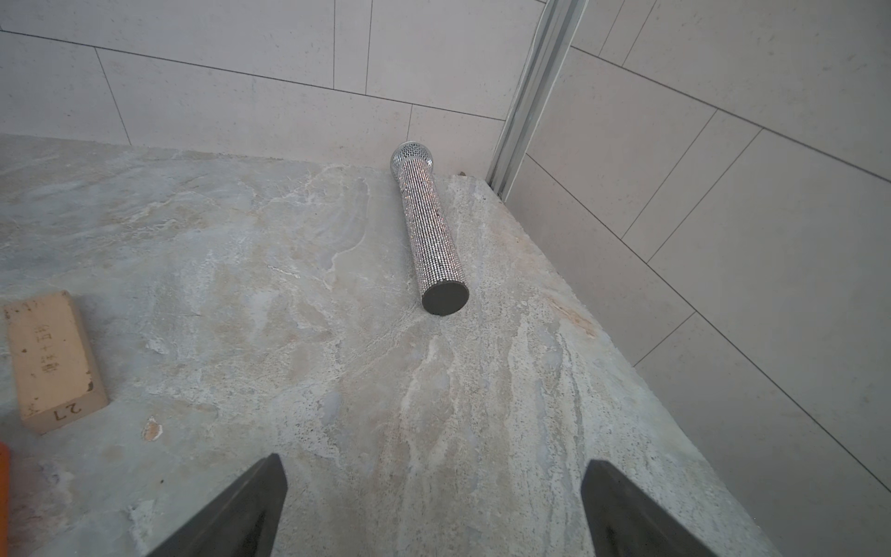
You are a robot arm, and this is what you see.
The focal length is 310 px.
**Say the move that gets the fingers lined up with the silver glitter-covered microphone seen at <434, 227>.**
2 millimeters to the left; 12 millimeters up

